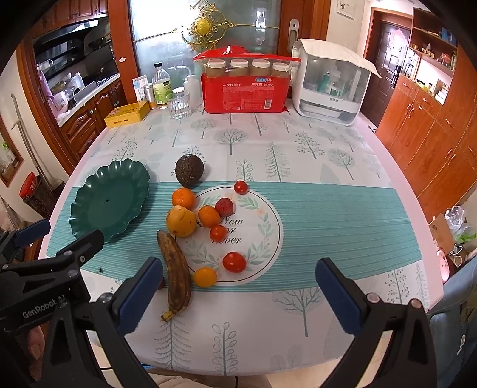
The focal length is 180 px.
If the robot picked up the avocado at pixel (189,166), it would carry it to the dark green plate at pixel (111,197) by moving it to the left in the frame.
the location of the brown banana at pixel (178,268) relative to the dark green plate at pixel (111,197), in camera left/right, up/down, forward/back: 21.1 cm to the right, 11.5 cm down and 10.4 cm back
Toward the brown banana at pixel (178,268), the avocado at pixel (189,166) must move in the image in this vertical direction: down.
